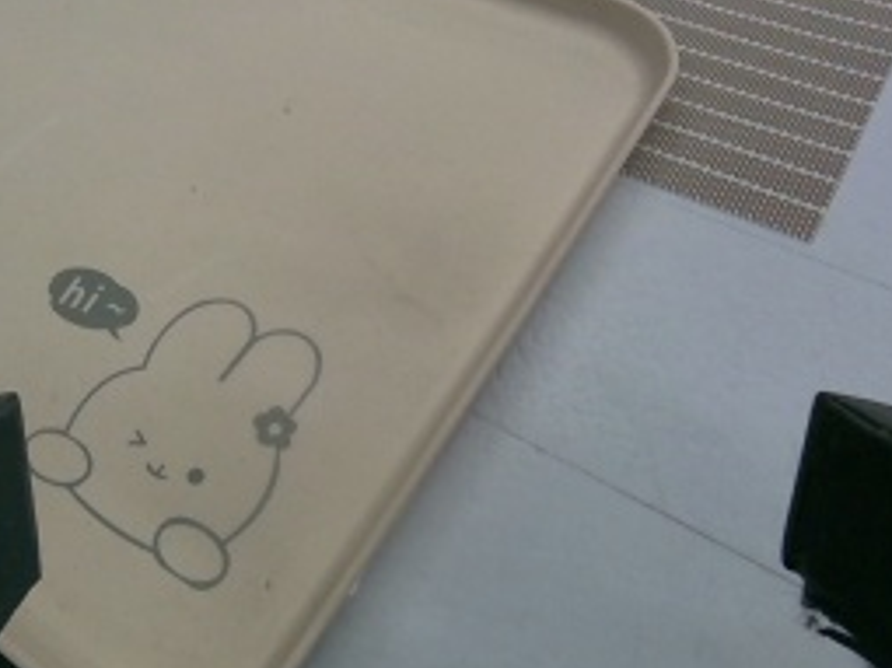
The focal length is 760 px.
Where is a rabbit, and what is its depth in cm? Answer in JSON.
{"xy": [166, 456], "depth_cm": 20.0}
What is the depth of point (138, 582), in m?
0.18
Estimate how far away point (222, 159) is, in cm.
25.1
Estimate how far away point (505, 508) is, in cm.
18.7
